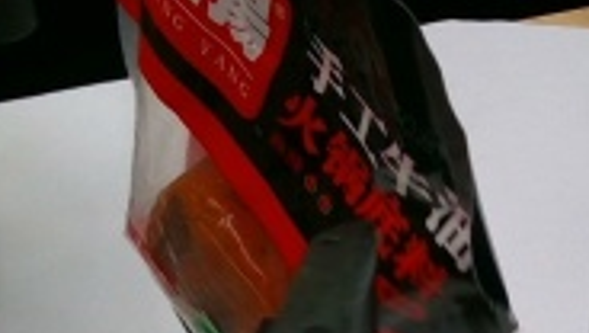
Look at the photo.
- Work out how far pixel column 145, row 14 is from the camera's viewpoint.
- Approximately 6.0 in
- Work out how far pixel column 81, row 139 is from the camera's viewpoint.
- Approximately 19.6 in
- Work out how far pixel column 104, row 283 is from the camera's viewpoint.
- Approximately 14.6 in
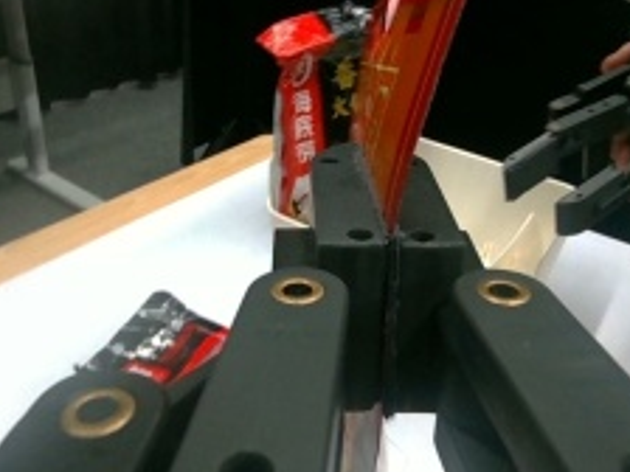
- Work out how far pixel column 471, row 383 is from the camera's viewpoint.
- Approximately 2.9 in
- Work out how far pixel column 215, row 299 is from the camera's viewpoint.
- Approximately 19.1 in
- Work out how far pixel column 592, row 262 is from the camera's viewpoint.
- Approximately 22.6 in
